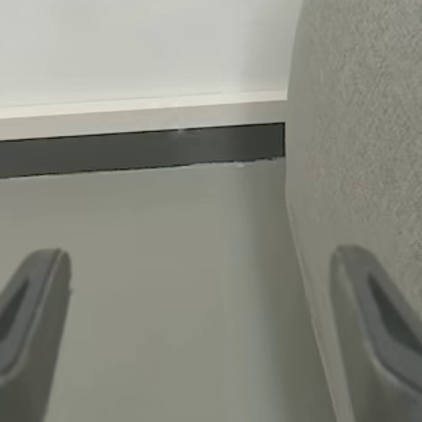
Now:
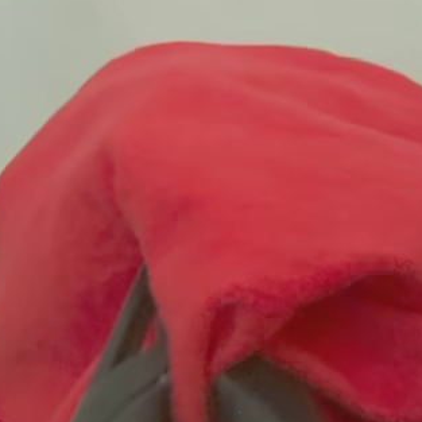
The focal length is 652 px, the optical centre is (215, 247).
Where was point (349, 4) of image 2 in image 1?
out of view
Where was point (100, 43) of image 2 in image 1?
out of view
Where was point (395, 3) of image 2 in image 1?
out of view
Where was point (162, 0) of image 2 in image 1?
out of view
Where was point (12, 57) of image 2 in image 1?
out of view
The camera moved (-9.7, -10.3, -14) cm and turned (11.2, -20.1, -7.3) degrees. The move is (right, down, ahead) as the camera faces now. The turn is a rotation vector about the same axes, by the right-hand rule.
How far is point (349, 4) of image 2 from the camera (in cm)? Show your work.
Same point in image 1: out of view, so can't triangulate
Depth by eye ≈ 52.1 cm
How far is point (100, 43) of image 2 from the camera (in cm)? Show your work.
Same point in image 1: out of view, so can't triangulate
Depth by eye ≈ 60.5 cm
